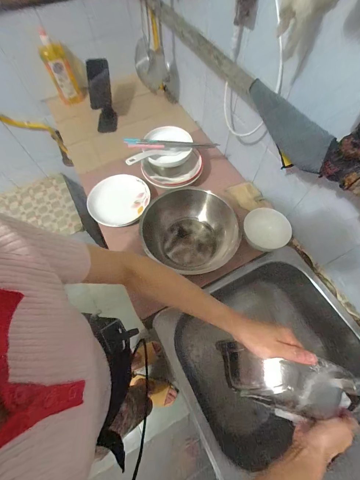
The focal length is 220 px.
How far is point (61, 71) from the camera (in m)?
0.756
